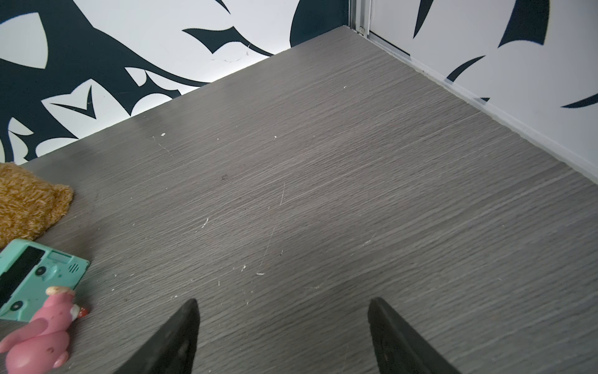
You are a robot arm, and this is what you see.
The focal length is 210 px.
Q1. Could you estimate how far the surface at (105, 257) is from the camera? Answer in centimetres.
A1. about 24.3 centimetres

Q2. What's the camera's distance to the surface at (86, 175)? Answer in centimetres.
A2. about 35.1 centimetres

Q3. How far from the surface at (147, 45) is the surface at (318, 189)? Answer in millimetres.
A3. about 423 millimetres

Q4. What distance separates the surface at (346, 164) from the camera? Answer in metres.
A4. about 0.239 metres

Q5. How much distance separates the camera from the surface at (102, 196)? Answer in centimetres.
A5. about 30.9 centimetres

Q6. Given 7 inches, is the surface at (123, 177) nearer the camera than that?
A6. nope

